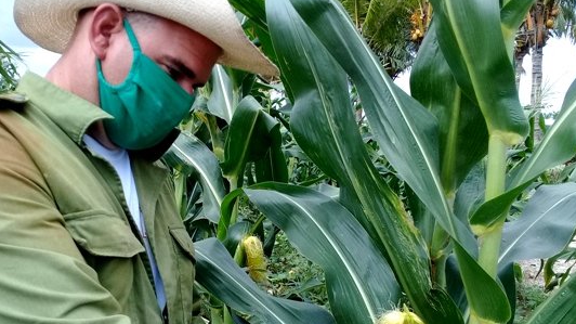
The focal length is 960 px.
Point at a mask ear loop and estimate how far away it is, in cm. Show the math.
Location: (134, 51)
Opposite edges: (106, 85), (133, 30)
Apparent span = √((133 − 106)² + (85 − 30)²) = 61 px
Physical span ≈ 7.4 cm
Distance = focal length × physical span ÷ apparent span = 960 × 7.4 ÷ 61 = 116.5 cm
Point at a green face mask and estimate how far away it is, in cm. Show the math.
Location: (142, 102)
Opposite edges: (126, 20), (144, 148)
Apparent span = √((144 − 126)² + (148 − 20)²) = 129 px
Physical span ≈ 16.5 cm
Distance = focal length × physical span ÷ apparent span = 960 × 16.5 ÷ 129 = 122.8 cm
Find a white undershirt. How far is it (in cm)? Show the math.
Location: (131, 201)
Opposite edges: (88, 135), (166, 302)
Apparent span = √((166 − 88)² + (302 − 135)²) = 184 px
Physical span ≈ 24.3 cm
Distance = focal length × physical span ÷ apparent span = 960 × 24.3 ÷ 184 = 126.8 cm
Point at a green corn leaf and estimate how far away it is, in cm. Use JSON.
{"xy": [352, 159], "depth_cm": 110.2}
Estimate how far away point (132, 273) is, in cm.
114.0
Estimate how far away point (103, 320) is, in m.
0.972
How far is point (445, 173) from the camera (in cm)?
114.1
